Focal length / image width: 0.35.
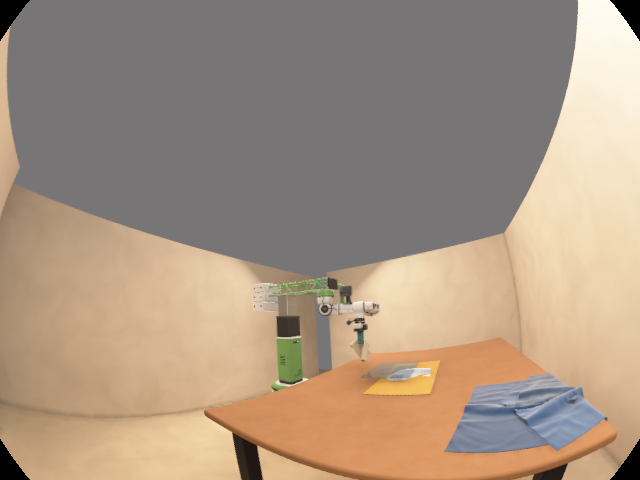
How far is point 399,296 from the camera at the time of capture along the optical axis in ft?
10.421

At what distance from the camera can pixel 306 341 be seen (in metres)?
3.695

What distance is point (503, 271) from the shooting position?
7.863 feet

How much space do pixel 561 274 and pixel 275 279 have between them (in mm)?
3539

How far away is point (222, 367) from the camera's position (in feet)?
7.352

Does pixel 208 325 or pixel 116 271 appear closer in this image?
pixel 116 271

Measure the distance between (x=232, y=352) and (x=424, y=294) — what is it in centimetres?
271.7

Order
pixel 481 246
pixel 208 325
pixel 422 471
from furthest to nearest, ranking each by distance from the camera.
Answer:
pixel 481 246
pixel 208 325
pixel 422 471

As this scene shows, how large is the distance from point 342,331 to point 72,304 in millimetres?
3639

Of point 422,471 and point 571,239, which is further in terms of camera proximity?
point 571,239

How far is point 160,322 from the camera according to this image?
1.794 meters

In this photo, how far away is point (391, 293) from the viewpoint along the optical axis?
3.257 meters

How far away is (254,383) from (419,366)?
7.702 feet

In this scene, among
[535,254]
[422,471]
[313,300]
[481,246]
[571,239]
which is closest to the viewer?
[422,471]

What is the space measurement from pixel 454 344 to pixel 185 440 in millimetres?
3287

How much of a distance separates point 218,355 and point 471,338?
3271 millimetres

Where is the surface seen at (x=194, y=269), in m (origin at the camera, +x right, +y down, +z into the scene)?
(-1.436, 0.338, 2.313)

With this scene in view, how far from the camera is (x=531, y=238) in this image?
5.130 feet

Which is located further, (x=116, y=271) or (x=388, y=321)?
(x=388, y=321)

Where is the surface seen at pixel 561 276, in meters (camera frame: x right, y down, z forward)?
(1.858, 0.281, 1.014)

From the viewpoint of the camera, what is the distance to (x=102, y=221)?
57.36 inches

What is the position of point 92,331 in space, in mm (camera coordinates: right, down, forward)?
(-1998, 804, 1151)

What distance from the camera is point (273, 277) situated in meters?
3.421
